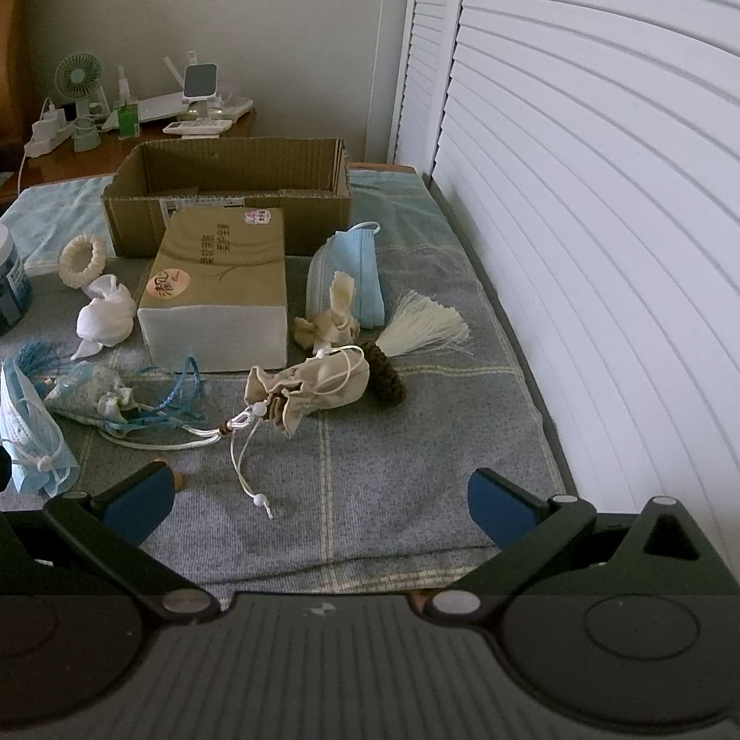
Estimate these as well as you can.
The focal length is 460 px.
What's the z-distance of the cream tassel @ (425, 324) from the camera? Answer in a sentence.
In this image, the depth of the cream tassel @ (425, 324) is roughly 33.3cm.
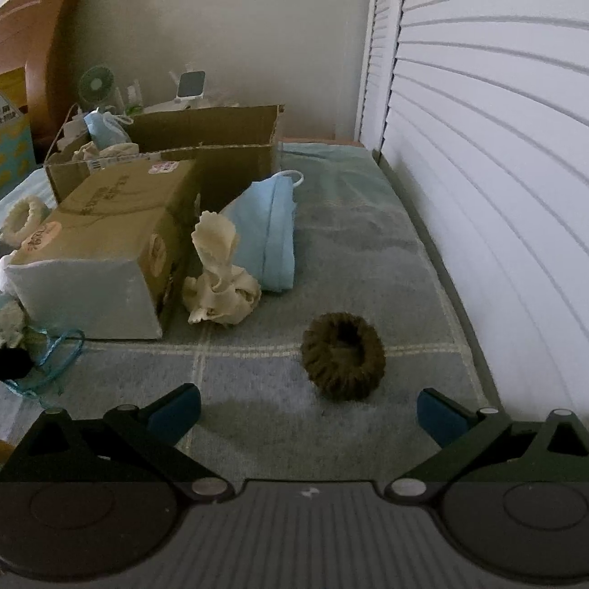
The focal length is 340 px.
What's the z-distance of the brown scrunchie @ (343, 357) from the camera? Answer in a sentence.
In this image, the depth of the brown scrunchie @ (343, 357) is roughly 15.7cm.
